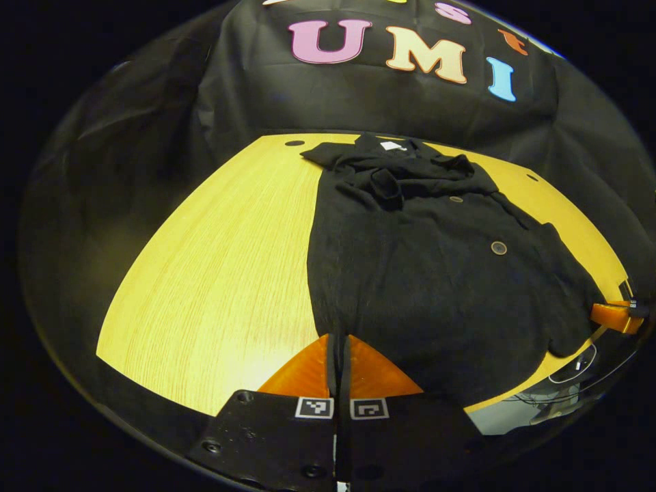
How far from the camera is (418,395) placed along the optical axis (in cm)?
6.2

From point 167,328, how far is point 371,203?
0.960 ft

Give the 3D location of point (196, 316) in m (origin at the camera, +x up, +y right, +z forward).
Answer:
(-0.073, -0.124, 0.166)

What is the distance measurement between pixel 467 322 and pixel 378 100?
0.825 m

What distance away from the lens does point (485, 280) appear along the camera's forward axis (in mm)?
184

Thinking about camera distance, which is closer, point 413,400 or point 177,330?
point 413,400

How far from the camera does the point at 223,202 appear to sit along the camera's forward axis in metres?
0.304

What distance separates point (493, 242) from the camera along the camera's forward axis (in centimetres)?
22.3

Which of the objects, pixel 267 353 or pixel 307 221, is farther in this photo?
pixel 307 221

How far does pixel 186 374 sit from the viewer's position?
121 mm

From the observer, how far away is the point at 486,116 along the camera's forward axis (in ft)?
1.805

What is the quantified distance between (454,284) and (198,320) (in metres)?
0.249

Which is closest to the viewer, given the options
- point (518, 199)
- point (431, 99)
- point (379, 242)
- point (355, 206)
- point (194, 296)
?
point (194, 296)

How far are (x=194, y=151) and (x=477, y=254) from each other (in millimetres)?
912

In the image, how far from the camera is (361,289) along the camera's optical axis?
0.190 meters

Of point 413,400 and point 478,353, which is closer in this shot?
point 413,400

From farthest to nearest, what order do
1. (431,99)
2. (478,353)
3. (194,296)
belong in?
(431,99), (194,296), (478,353)

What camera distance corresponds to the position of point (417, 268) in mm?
205

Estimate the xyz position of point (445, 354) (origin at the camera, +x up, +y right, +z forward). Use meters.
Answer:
(-0.100, 0.092, 0.134)

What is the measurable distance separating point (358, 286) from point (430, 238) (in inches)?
4.60

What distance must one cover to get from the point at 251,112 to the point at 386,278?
0.864 m

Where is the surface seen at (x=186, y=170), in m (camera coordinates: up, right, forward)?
(0.304, -0.511, 0.607)

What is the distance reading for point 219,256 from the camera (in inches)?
8.68
